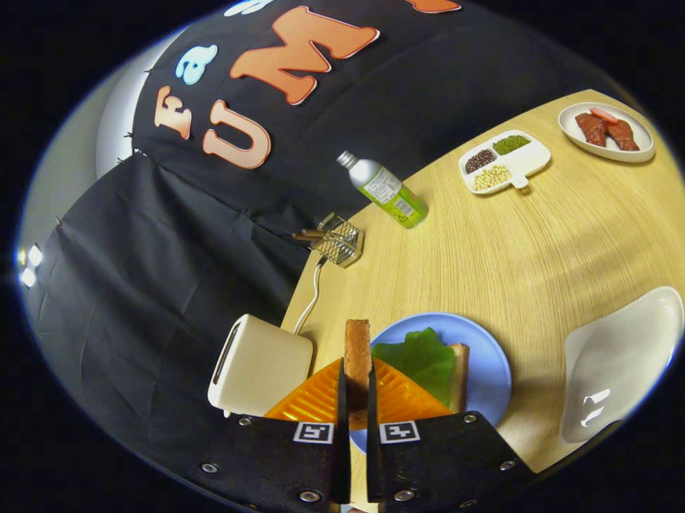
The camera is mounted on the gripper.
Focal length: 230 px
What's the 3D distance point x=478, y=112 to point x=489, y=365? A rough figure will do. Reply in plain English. About 60 cm apart.
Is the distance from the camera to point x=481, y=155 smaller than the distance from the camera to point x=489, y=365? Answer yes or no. No
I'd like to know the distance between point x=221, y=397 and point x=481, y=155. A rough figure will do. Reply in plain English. 66 cm
